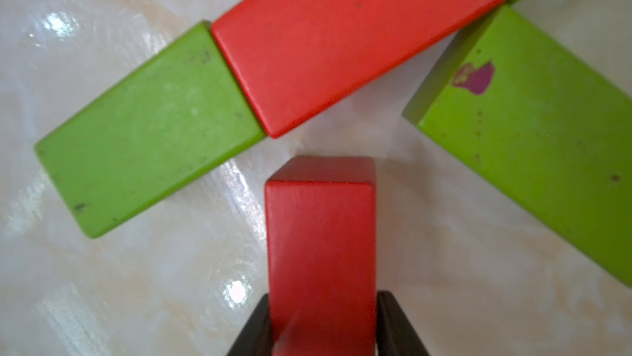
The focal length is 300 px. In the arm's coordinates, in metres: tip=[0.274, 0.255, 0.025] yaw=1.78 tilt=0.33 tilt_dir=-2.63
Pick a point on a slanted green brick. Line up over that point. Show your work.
Slanted green brick: pixel (572, 147)
Going straight down, the gripper lands at: (324, 311)
Gap right in the picture ≈ 0.055 m
Gap up in the picture ≈ 0.054 m
Picture right, in the arm's axes = (cos(yaw), sin(yaw)) = (cos(1.78), sin(1.78)) = (-0.208, 0.978)
Picture up, in the arm's axes = (-sin(yaw), cos(yaw)) = (-0.978, -0.208)
Move = gap right × picture right + gap up × picture up = 0.055 × (-0.208, 0.978) + 0.054 × (-0.978, -0.208) = (-0.064, 0.043) m
New position = tip + move = (0.274, 0.255) + (-0.064, 0.043) = (0.210, 0.298) m
Length of the move = √((-0.064)² + 0.043²) = 0.077 m
Already lined up (within 0.02 m)? 0.077 ≥ 0.02, so no
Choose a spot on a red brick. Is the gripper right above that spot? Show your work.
Red brick: pixel (322, 253)
Going straight down, the gripper lands at: (324, 311)
Gap right in the picture ≈ 0.001 m
Gap up in the picture ≈ 0.026 m
Picture right, in the arm's axes = (cos(yaw), sin(yaw)) = (cos(1.78), sin(1.78)) = (-0.208, 0.978)
Picture up, in the arm's axes = (-sin(yaw), cos(yaw)) = (-0.978, -0.208)
Move = gap right × picture right + gap up × picture up = 0.001 × (-0.208, 0.978) + 0.026 × (-0.978, -0.208) = (-0.026, -0.004) m
New position = tip + move = (0.274, 0.255) + (-0.026, -0.004) = (0.248, 0.251) m
Length of the move = √((-0.026)² + (-0.004)²) = 0.026 m
Lined up (within 0.02 m)? 0.026 ≥ 0.02, so no
